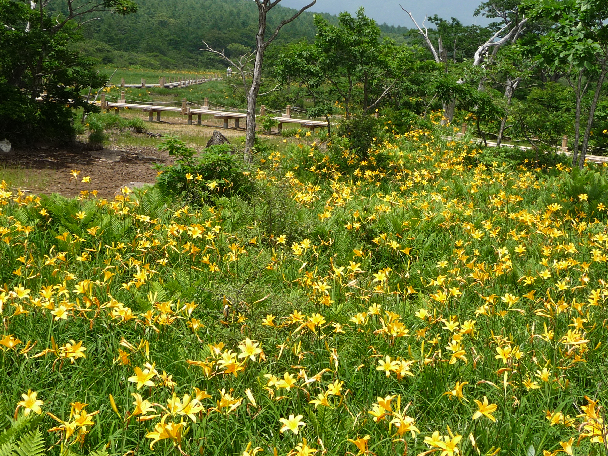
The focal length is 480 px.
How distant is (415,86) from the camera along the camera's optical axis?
12037 mm

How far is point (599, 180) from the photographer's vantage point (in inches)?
273

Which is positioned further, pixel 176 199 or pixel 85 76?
pixel 85 76

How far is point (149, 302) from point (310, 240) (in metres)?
1.74

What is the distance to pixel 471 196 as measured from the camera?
657 cm

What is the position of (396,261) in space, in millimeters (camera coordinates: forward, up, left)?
(4341, -296, -827)

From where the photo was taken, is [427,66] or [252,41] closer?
[427,66]

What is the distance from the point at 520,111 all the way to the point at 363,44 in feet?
12.0

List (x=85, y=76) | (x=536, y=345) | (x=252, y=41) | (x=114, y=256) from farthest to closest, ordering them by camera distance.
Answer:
1. (x=252, y=41)
2. (x=85, y=76)
3. (x=114, y=256)
4. (x=536, y=345)

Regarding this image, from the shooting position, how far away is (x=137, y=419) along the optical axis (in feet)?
6.51

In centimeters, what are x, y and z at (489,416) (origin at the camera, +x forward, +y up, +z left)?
(169, -65, -64)

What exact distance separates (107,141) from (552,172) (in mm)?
10630

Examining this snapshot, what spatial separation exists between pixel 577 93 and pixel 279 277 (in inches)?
288

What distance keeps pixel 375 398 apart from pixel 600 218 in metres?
4.73

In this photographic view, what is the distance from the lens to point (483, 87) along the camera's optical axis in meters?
21.0

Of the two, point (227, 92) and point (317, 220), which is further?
point (227, 92)

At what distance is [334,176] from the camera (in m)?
7.86

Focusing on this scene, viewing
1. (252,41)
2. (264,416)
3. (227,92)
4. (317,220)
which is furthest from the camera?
(252,41)

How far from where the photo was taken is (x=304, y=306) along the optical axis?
9.29ft

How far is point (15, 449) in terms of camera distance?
59.1 inches

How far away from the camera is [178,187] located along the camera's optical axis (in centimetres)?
602

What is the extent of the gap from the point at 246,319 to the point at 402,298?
1325 mm

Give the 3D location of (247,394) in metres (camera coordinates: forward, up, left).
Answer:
(1.78, -0.61, 0.21)
